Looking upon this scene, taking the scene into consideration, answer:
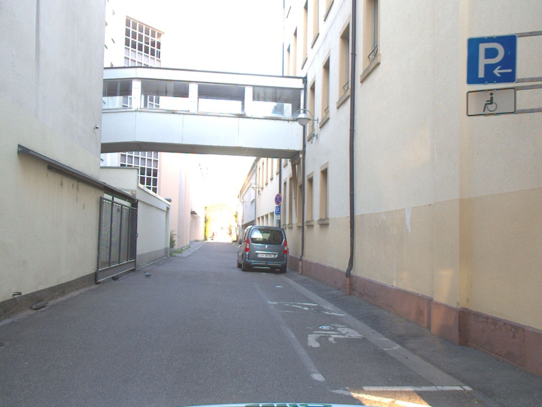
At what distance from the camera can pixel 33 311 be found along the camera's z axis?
849 cm

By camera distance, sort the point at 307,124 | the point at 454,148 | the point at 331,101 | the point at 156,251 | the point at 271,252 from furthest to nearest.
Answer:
the point at 156,251, the point at 271,252, the point at 307,124, the point at 331,101, the point at 454,148

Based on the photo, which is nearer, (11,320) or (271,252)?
(11,320)

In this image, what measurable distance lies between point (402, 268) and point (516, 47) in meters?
5.26

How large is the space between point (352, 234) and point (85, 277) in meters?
6.12

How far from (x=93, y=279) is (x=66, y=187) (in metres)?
3.11

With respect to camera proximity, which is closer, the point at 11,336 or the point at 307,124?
the point at 11,336

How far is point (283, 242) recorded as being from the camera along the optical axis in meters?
21.6

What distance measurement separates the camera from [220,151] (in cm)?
2129

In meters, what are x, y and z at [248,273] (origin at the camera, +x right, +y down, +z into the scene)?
(-0.89, 2.60, 21.35)

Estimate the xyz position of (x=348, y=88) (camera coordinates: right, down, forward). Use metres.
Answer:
(2.11, -2.96, 14.83)

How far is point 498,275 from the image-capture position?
6.18 m

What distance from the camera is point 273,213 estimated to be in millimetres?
33573

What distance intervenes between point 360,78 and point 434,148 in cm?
500

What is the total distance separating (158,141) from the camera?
20.2 metres

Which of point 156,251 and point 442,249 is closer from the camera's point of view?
point 442,249

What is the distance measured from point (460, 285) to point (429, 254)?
4.51 ft

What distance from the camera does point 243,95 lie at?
895 inches

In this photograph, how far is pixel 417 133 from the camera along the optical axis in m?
8.86

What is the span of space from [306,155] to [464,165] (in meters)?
13.9

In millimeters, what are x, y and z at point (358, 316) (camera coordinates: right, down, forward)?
(1568, 1937, 9858)

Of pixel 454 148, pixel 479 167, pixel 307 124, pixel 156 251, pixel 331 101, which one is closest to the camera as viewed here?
pixel 479 167

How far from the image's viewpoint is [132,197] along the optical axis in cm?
1886
